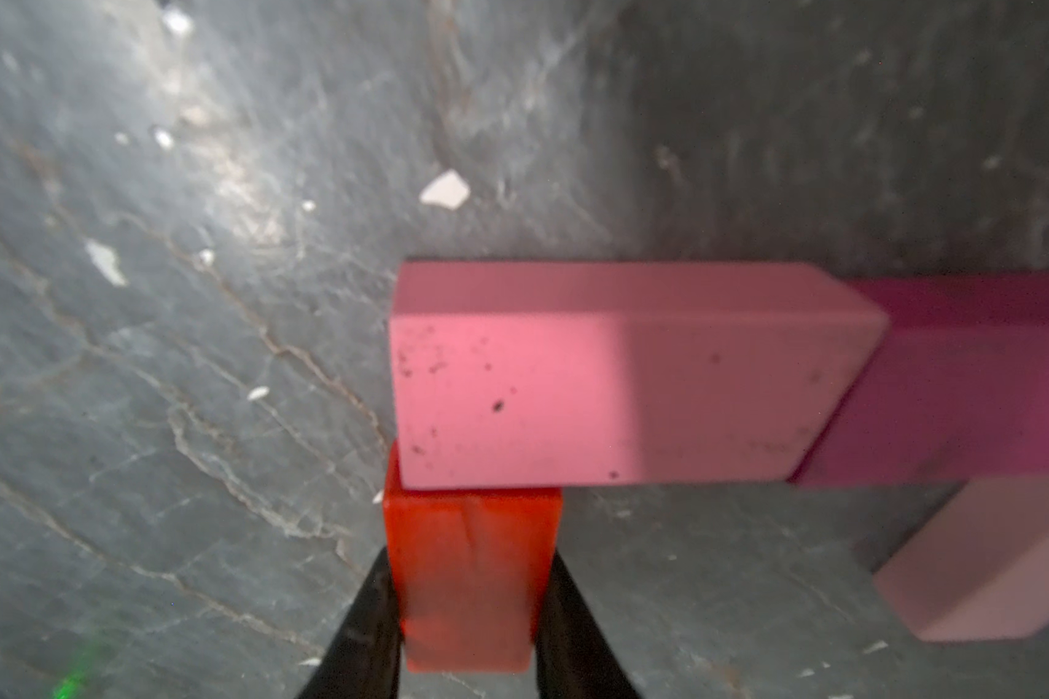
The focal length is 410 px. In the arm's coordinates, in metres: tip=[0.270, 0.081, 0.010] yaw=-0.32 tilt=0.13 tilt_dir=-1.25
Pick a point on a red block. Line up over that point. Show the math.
Red block: at (467, 601)
Going straight down, the gripper lands at: (475, 566)
Offset right in the image: about -0.002 m
Offset up in the image: about 0.010 m (measured in the arm's xy plane; from this camera angle, the point appears below the landing spot)
Image right, in the arm's axes = (cos(yaw), sin(yaw)) = (cos(-0.32), sin(-0.32)) = (0.949, -0.315)
Image up, in the arm's axes = (-sin(yaw), cos(yaw)) = (0.315, 0.949)
Move = offset right * image right + offset up * image up = -0.002 * (0.949, -0.315) + 0.010 * (0.315, 0.949) = (0.001, 0.010) m
Target = tip + move = (0.270, 0.081) + (0.001, 0.010) = (0.271, 0.091) m
Length of the move = sqrt(0.001^2 + 0.010^2) = 0.010 m
Lined up to begin with (within 0.02 m)? 0.010 < 0.02, so yes
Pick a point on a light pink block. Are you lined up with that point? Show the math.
Light pink block: at (605, 377)
Going straight down, the gripper lands at: (475, 566)
Offset right in the image: about 0.016 m
Offset up in the image: about 0.061 m
Image right, in the arm's axes = (cos(yaw), sin(yaw)) = (cos(-0.32), sin(-0.32)) = (0.949, -0.315)
Image up, in the arm's axes = (-sin(yaw), cos(yaw)) = (0.315, 0.949)
Move = offset right * image right + offset up * image up = 0.016 * (0.949, -0.315) + 0.061 * (0.315, 0.949) = (0.034, 0.053) m
Target = tip + move = (0.270, 0.081) + (0.034, 0.053) = (0.304, 0.134) m
Length of the move = sqrt(0.034^2 + 0.053^2) = 0.063 m
Lined up (within 0.02 m)? 0.063 >= 0.02, so no
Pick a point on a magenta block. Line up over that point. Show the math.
Magenta block: at (959, 396)
Going straight down, the gripper lands at: (475, 566)
Offset right in the image: about 0.066 m
Offset up in the image: about 0.056 m
Image right, in the arm's axes = (cos(yaw), sin(yaw)) = (cos(-0.32), sin(-0.32)) = (0.949, -0.315)
Image up, in the arm's axes = (-sin(yaw), cos(yaw)) = (0.315, 0.949)
Move = offset right * image right + offset up * image up = 0.066 * (0.949, -0.315) + 0.056 * (0.315, 0.949) = (0.080, 0.032) m
Target = tip + move = (0.270, 0.081) + (0.080, 0.032) = (0.350, 0.113) m
Length of the move = sqrt(0.080^2 + 0.032^2) = 0.086 m
Lined up to begin with (within 0.02 m)? 0.086 >= 0.02, so no
